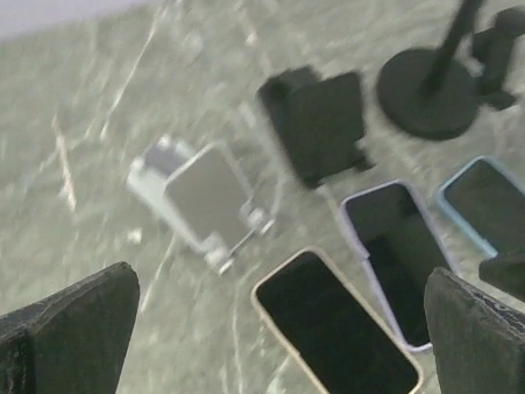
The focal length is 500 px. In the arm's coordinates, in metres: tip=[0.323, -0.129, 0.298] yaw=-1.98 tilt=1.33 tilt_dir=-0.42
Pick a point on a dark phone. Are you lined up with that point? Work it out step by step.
Dark phone: pixel (364, 373)
Going straight down, the gripper lands at: (270, 384)
Offset right in the image ≈ 0.077 m
Offset up in the image ≈ 0.008 m
Image right, in the arm's axes = (cos(yaw), sin(yaw)) = (cos(-1.98), sin(-1.98)) = (-0.398, -0.917)
Image up, in the arm's axes = (-sin(yaw), cos(yaw)) = (0.917, -0.398)
Move = offset right · image right + offset up · image up = 0.077 · (-0.398, -0.917) + 0.008 · (0.917, -0.398) = (-0.023, -0.074) m
New position = tip + move = (0.323, -0.129) + (-0.023, -0.074) = (0.300, -0.203) m
Length of the move = √((-0.023)² + (-0.074)²) = 0.077 m
Lined up (within 0.02 m)? 0.077 ≥ 0.02, so no
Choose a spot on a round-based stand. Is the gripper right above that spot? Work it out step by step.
Round-based stand: pixel (433, 114)
Going straight down, the gripper lands at: (270, 384)
Offset right in the image ≈ 0.155 m
Offset up in the image ≈ 0.260 m
Image right, in the arm's axes = (cos(yaw), sin(yaw)) = (cos(-1.98), sin(-1.98)) = (-0.398, -0.917)
Image up, in the arm's axes = (-sin(yaw), cos(yaw)) = (0.917, -0.398)
Move = offset right · image right + offset up · image up = 0.155 · (-0.398, -0.917) + 0.260 · (0.917, -0.398) = (0.177, -0.246) m
New position = tip + move = (0.323, -0.129) + (0.177, -0.246) = (0.500, -0.375) m
Length of the move = √(0.177² + (-0.246)²) = 0.303 m
Lined up (within 0.02 m)? 0.303 ≥ 0.02, so no
